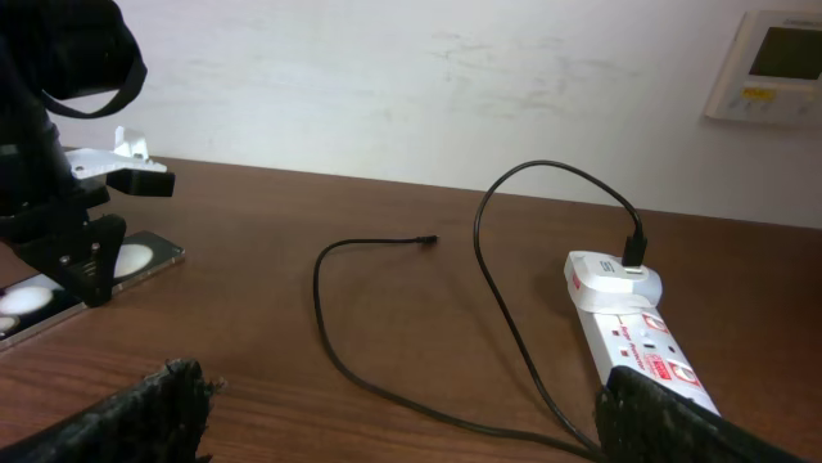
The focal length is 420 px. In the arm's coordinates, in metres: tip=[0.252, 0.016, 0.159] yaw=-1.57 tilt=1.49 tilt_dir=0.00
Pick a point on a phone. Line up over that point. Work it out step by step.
Phone: pixel (39, 304)
Where the gripper would land: below the picture
Error right in the picture ≈ -0.294 m
Error up in the picture ≈ 0.198 m
Picture right, in the arm's axes = (cos(yaw), sin(yaw)) = (cos(-1.57), sin(-1.57)) = (0.001, -1.000)
Picture up, in the arm's axes = (-sin(yaw), cos(yaw)) = (1.000, 0.001)
Move = error right * picture right + error up * picture up = -0.294 * (0.001, -1.000) + 0.198 * (1.000, 0.001) = (0.198, 0.294) m
Goal = tip + move = (0.252, 0.016) + (0.198, 0.294) = (0.450, 0.310) m
Distance to move = sqrt(0.198^2 + 0.294^2) = 0.354 m
Lined up to begin with (within 0.02 m)? 0.354 >= 0.02, so no
